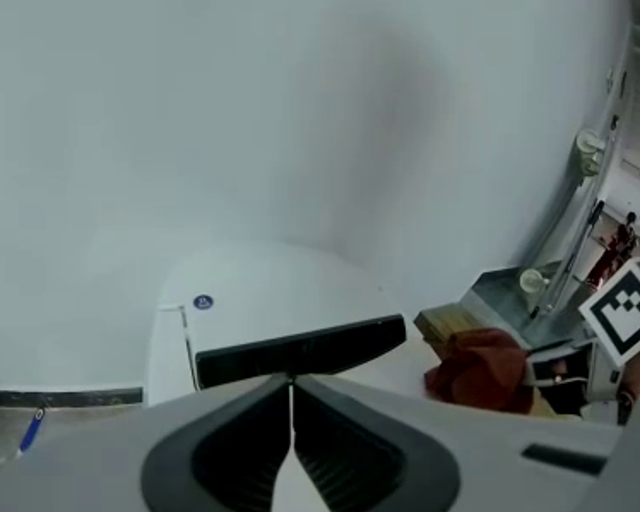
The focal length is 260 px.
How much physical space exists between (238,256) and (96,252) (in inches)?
8.43

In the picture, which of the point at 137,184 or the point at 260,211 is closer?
the point at 137,184

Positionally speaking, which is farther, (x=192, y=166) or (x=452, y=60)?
(x=452, y=60)

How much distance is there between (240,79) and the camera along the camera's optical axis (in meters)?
0.272

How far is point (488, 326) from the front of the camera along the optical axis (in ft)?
3.603

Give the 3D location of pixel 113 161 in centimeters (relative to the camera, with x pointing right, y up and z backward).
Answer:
(-25.1, 11.8, -24.9)

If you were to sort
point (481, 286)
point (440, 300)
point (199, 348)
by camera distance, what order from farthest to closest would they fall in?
point (481, 286), point (440, 300), point (199, 348)

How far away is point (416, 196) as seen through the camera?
0.575m

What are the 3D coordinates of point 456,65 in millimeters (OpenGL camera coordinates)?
(273, 366, -412)

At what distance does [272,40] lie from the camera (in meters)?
0.261

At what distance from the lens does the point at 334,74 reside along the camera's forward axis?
0.325 meters

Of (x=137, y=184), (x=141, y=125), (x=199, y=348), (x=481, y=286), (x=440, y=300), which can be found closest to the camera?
(x=199, y=348)

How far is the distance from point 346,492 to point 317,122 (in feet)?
1.318

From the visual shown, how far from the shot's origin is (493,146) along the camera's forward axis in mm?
629

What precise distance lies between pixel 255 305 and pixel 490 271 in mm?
1331

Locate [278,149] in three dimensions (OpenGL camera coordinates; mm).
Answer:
(-59, 155, -354)

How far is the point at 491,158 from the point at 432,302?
1.964 ft

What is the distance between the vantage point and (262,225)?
0.417 m

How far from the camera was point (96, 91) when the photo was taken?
0.195m

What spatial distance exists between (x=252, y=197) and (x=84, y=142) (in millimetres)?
240

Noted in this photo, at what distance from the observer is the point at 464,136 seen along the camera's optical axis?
54.2cm

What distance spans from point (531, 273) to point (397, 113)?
4.442 feet

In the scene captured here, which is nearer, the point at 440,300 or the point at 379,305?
the point at 379,305
